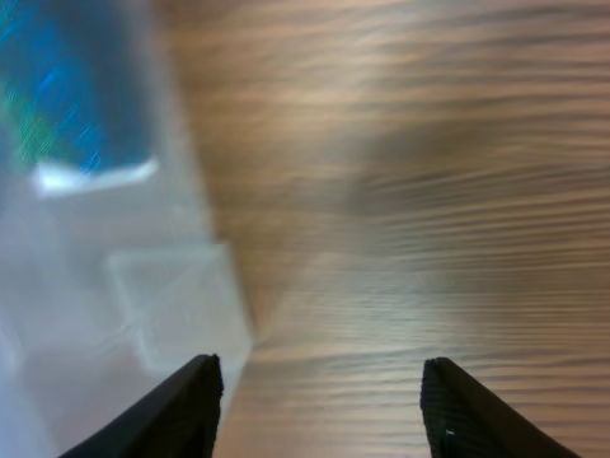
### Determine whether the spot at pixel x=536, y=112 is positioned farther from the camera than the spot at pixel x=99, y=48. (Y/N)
N

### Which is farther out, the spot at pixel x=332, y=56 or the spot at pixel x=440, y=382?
the spot at pixel x=332, y=56

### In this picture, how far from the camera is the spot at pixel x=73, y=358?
about 27.3 centimeters

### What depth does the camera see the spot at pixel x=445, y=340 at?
about 20.5 centimeters

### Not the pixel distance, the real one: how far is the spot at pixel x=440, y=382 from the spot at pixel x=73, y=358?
about 26.7 centimeters

